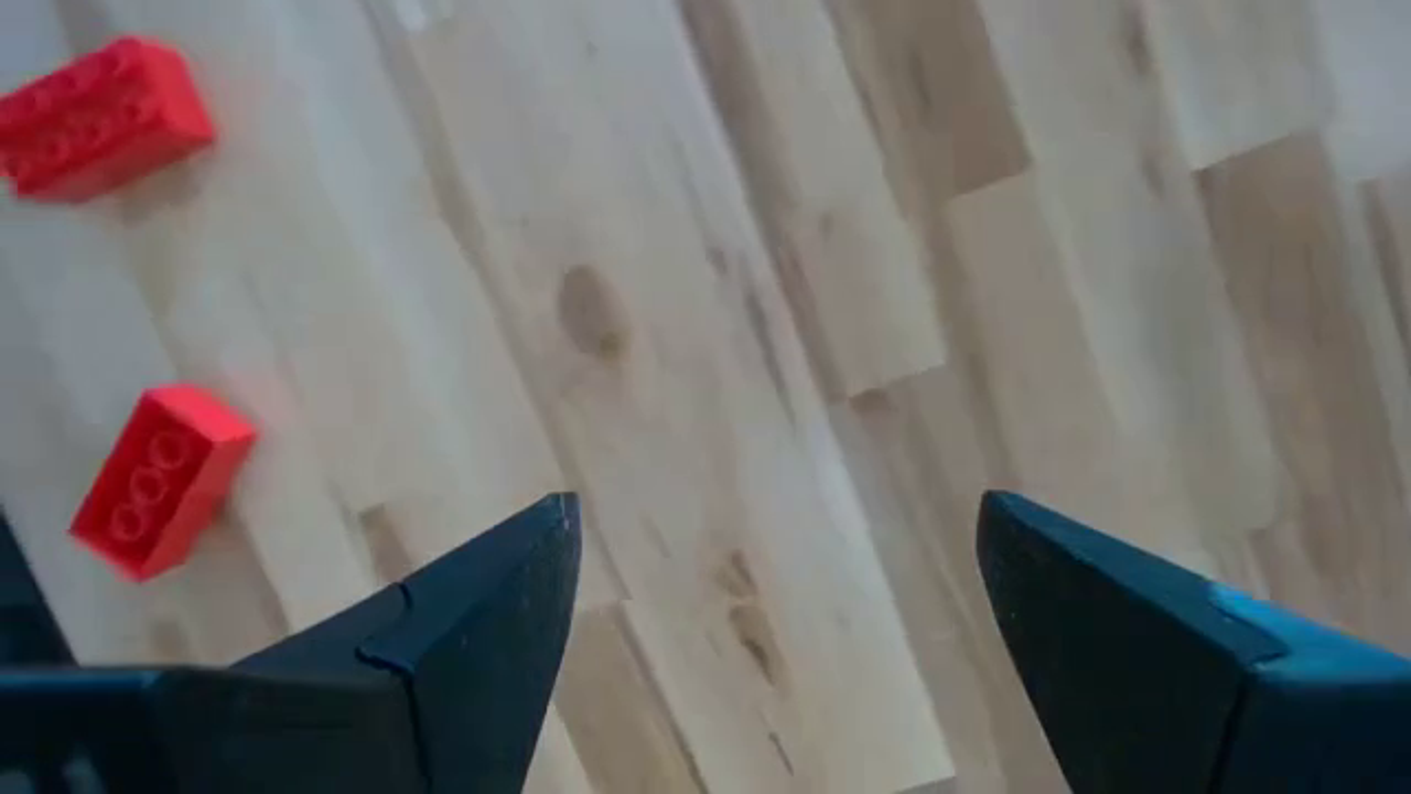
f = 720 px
> What is the longest measurement of the red block at (x=184, y=442)?
About 7 cm.
